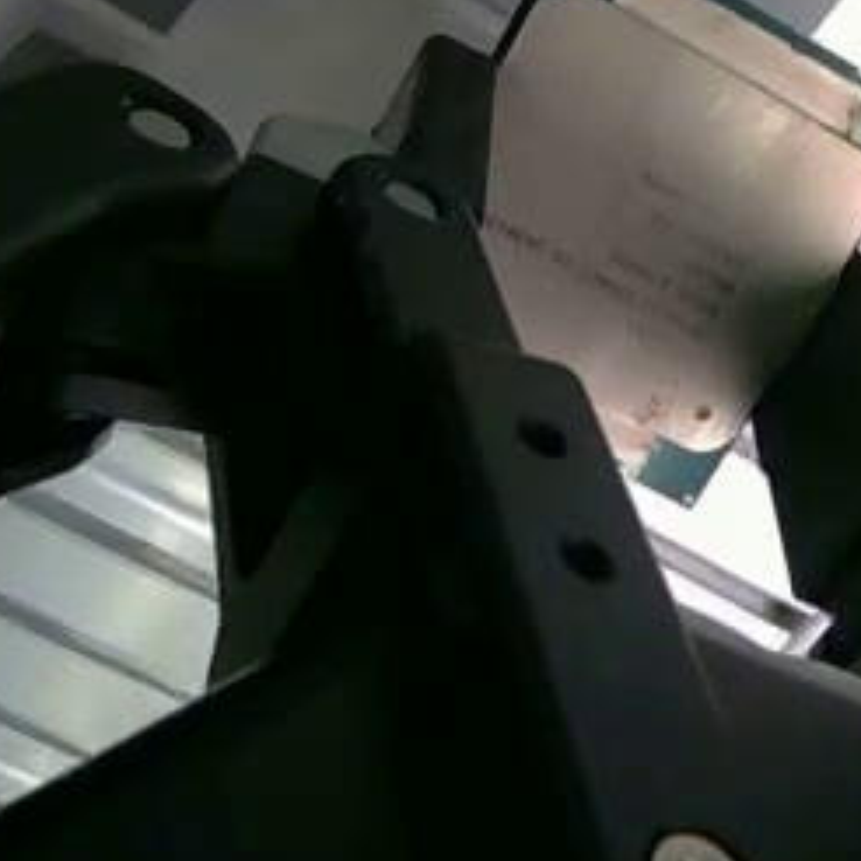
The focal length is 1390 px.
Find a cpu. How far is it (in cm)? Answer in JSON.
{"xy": [694, 204], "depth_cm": 14.3}
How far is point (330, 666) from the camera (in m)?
0.075
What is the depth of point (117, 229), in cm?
9.7
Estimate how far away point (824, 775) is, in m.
0.081
